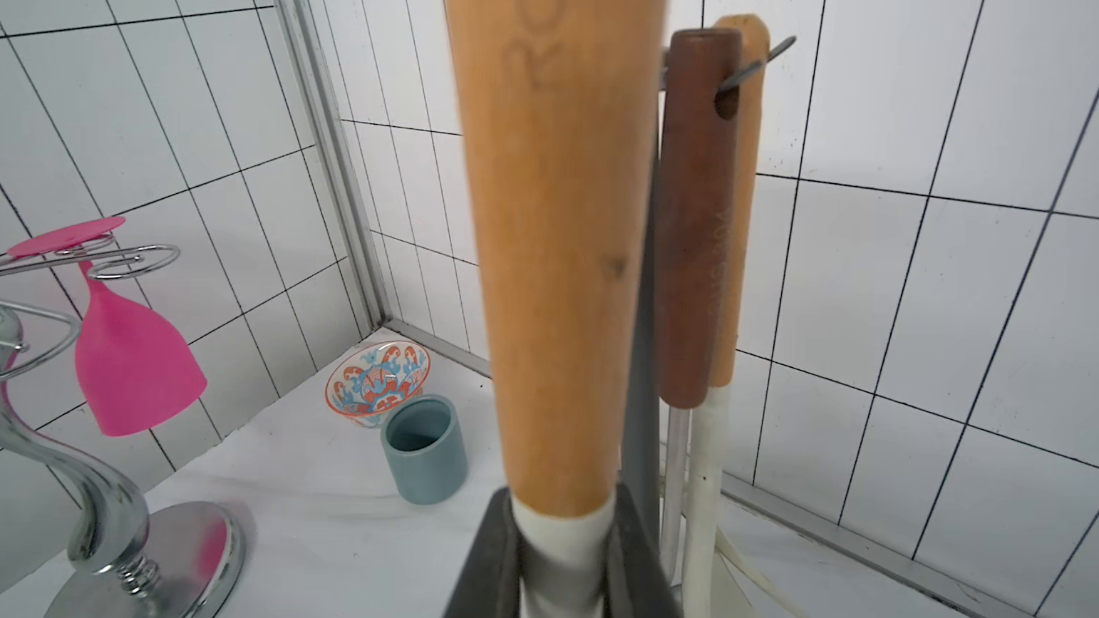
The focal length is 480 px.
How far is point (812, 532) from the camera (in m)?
0.439
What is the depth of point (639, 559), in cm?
6.6
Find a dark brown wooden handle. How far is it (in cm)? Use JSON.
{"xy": [694, 183], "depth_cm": 13.3}
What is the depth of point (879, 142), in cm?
31.3
